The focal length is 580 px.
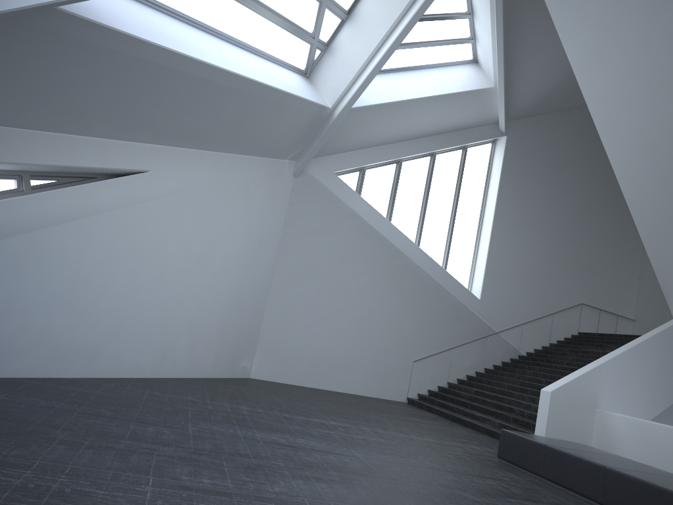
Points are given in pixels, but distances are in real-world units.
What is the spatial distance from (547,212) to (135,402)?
17347mm

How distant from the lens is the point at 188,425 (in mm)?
7166

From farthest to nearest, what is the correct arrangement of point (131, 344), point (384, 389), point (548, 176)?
point (548, 176) → point (384, 389) → point (131, 344)

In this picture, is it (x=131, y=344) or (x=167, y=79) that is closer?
(x=167, y=79)

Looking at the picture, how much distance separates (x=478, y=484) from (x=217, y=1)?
865 cm

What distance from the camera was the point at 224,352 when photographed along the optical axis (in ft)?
45.2

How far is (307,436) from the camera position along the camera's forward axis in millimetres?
8110

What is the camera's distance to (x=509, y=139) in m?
20.5

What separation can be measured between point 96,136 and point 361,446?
6.25 meters

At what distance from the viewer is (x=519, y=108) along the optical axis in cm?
1992

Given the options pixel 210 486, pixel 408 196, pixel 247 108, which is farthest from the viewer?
pixel 408 196

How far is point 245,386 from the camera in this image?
12.9 metres

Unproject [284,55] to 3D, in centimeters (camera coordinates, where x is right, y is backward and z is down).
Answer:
(-117, -1311, -443)

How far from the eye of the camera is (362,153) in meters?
17.3

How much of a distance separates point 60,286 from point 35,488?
524cm

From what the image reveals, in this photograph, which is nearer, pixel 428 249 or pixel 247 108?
pixel 247 108

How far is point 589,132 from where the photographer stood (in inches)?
896

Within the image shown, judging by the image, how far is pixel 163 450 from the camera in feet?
18.7

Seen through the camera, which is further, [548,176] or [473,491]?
[548,176]

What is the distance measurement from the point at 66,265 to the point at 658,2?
33.1ft

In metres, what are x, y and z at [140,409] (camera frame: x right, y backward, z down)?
(-2.56, -7.62, 2.05)

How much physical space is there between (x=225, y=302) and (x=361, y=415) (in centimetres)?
405

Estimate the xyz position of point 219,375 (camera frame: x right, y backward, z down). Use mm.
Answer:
(-2748, -13730, 2887)
